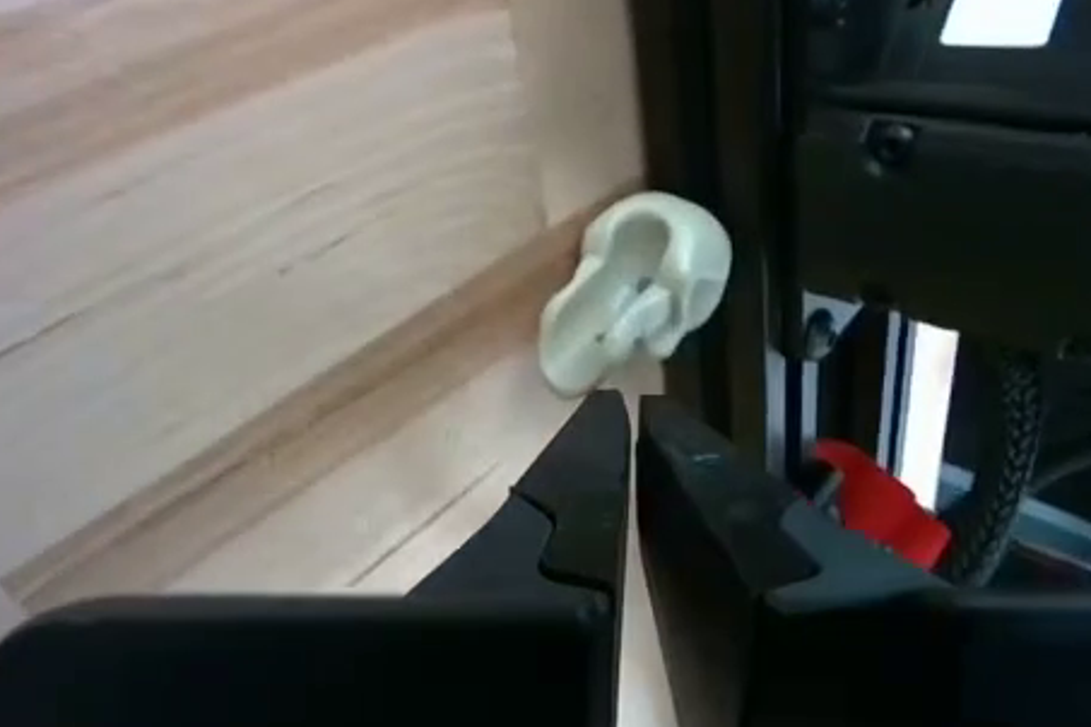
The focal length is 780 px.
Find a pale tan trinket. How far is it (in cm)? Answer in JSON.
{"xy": [634, 297], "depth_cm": 10.4}
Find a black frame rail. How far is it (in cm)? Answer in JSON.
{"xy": [709, 162], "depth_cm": 11.2}
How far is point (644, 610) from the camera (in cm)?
15.2
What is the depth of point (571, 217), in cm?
10.6
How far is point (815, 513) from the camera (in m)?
0.07
